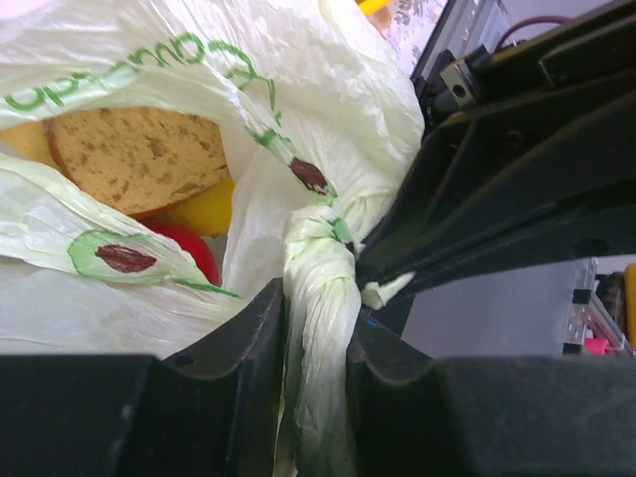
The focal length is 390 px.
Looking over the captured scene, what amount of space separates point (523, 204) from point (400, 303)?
32.1 cm

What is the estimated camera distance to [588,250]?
4.53 inches

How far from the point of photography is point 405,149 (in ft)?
0.54

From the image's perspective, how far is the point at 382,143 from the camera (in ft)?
0.52

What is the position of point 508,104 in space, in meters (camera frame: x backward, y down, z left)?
(-0.130, -0.046, -0.067)

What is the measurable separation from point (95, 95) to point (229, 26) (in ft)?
0.19

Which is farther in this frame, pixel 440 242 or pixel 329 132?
pixel 329 132

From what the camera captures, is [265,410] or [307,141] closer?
[265,410]

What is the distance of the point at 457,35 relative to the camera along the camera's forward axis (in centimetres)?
53.6

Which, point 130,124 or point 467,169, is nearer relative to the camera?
point 467,169

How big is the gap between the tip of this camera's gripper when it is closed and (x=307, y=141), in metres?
0.06

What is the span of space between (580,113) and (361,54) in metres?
0.09

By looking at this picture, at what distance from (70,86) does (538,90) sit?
0.543 ft

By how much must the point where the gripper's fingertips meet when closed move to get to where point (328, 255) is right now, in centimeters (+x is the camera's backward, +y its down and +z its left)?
(2.8, -1.4, -0.7)

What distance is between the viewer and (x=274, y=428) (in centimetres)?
10.5

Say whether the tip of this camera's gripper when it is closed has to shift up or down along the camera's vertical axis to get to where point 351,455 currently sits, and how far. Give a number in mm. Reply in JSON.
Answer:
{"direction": "down", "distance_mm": 20}

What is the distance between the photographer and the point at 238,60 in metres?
0.15

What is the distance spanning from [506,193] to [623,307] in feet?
4.14

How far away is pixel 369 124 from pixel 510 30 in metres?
0.59

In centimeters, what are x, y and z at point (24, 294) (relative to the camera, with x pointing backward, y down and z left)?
(-16.0, 2.2, 11.9)

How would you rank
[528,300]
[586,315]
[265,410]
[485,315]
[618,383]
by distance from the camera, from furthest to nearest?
[586,315], [528,300], [485,315], [265,410], [618,383]

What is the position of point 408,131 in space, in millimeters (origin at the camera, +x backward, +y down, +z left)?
(-164, -46, -41)

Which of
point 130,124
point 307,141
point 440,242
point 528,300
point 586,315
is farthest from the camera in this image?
point 586,315

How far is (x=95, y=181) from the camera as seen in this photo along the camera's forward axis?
16.9cm

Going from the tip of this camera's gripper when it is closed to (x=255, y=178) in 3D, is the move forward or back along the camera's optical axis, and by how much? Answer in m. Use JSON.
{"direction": "forward", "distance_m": 0.028}

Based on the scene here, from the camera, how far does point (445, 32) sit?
0.52 m

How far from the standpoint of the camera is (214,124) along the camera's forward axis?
0.22m
